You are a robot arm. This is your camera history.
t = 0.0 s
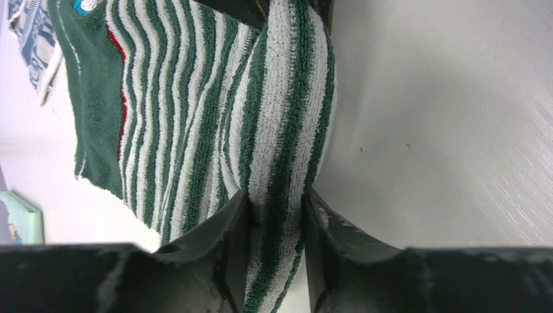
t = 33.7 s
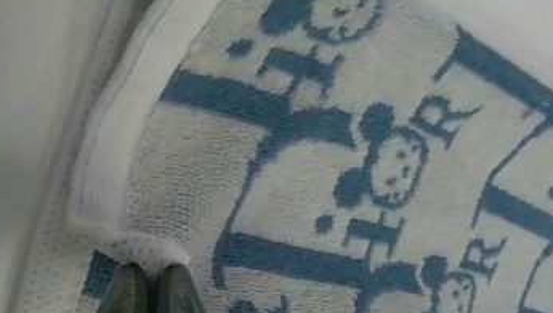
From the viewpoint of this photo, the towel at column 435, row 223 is 241 millimeters away.
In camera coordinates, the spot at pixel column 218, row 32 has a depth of 164 millimeters.
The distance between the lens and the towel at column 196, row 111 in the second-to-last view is 160 millimeters.
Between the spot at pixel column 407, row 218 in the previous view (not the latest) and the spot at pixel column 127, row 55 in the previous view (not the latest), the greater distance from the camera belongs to the spot at pixel column 127, row 55 in the previous view (not the latest).
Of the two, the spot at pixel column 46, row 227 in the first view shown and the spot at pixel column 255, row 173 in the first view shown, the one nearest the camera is the spot at pixel column 255, row 173 in the first view shown.
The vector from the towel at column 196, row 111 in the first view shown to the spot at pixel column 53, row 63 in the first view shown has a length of 297 millimeters.
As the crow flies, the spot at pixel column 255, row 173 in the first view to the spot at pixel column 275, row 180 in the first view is 9 millimeters.
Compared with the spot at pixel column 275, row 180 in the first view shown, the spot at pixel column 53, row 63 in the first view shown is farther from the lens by 215 millimeters.
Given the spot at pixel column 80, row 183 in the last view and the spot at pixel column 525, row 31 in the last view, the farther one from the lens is the spot at pixel column 525, row 31 in the last view.
